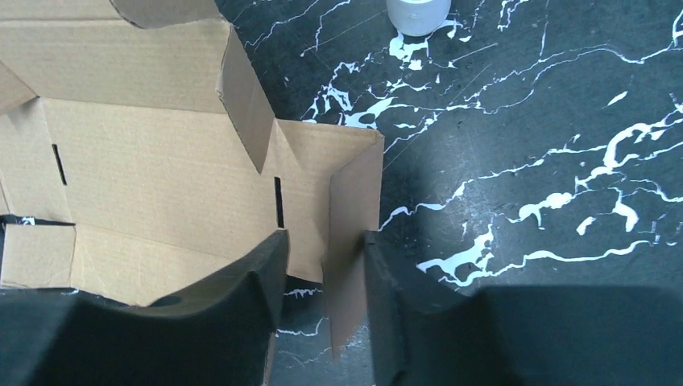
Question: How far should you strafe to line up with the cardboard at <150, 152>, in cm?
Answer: Left: 10.6 centimeters.

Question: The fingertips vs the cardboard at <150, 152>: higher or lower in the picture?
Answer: Lower.

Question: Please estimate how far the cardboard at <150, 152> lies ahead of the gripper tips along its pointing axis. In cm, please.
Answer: 7.3 centimeters.

